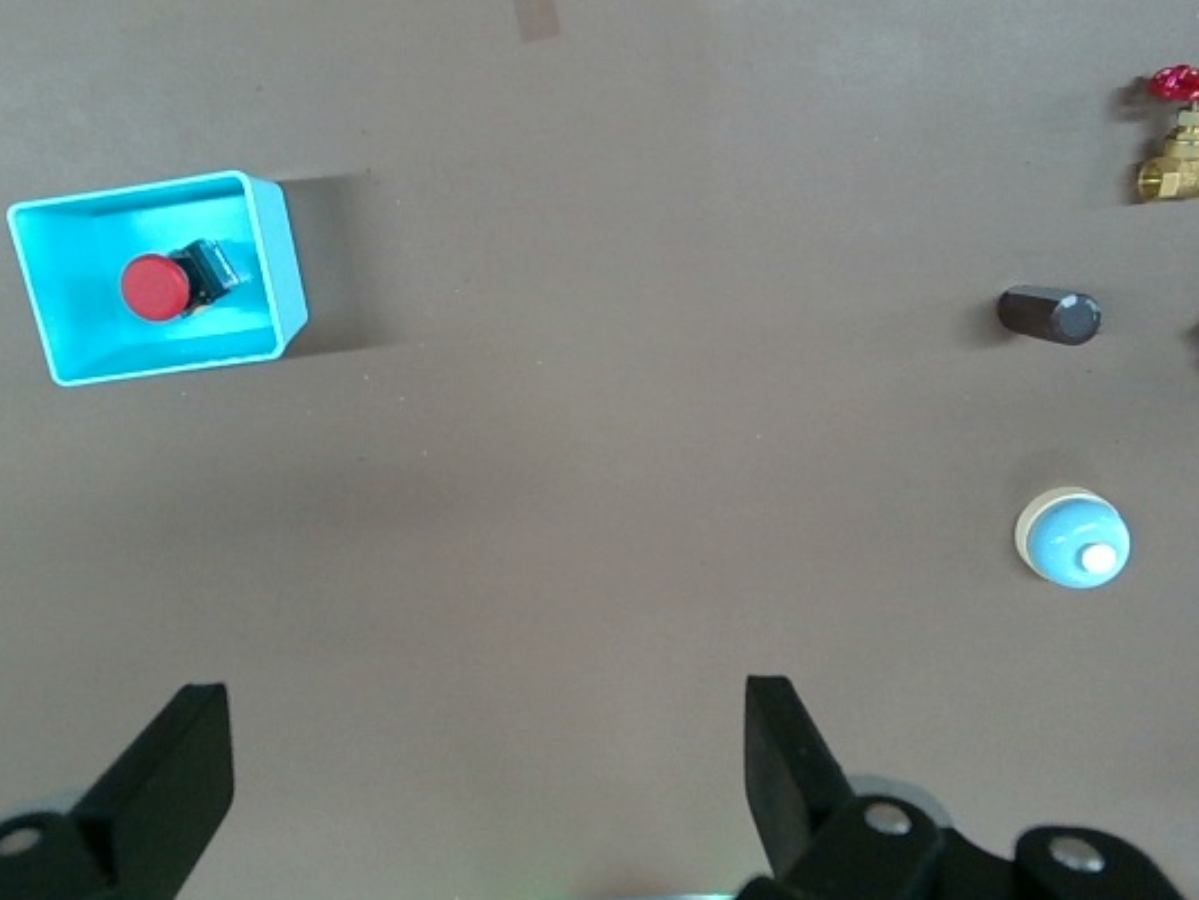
### If the dark cylinder at pixel column 1047, row 315 and the red button at pixel column 153, row 281 were accidentally swapped, on which side of the dark cylinder at pixel column 1047, row 315 would the red button at pixel column 153, row 281 then be, left or right?
Right

### If this photo were flipped top-to-bottom, would the red button at pixel column 153, row 281 be to the right or left of the dark cylinder at pixel column 1047, row 315?
Left

